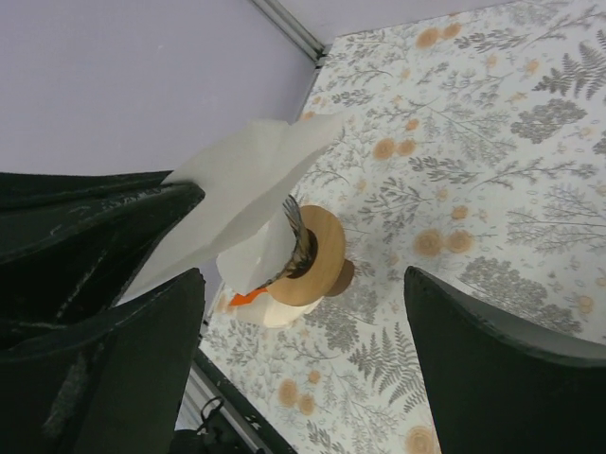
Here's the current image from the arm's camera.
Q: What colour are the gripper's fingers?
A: Black
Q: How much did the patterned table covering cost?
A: The photo doesn't show what the table covering cost.
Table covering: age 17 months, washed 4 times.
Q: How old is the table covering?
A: 17 months
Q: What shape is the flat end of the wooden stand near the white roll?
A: It is round, like a disc.
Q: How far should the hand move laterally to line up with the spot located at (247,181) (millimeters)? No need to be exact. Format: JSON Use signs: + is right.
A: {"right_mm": -22}
